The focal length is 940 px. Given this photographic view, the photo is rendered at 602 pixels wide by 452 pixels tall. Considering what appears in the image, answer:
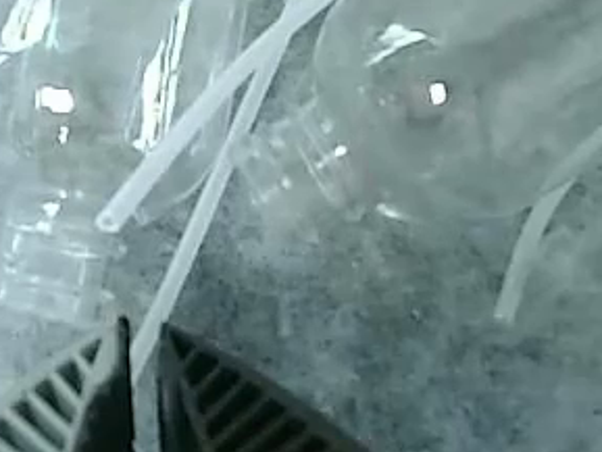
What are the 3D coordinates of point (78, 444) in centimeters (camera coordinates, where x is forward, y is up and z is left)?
(10.5, -2.5, 2.5)

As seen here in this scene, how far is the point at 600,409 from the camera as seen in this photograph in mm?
153

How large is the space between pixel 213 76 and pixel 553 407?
0.263 feet

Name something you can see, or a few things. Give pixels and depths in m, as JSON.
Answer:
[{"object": "long floppy dip tube", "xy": [236, 123], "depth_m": 0.165}]

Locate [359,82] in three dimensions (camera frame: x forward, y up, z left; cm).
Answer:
(16.9, 2.6, -1.0)

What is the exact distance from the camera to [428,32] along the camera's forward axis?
0.168m

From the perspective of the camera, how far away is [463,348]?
0.512 feet

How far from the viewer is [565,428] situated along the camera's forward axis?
152 mm

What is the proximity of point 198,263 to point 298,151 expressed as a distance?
0.087 feet

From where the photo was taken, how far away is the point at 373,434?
152mm

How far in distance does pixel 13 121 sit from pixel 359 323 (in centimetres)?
7.1

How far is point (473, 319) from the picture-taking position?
6.20 inches

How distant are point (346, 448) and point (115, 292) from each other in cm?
6.5

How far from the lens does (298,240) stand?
161 millimetres

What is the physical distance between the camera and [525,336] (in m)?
0.157
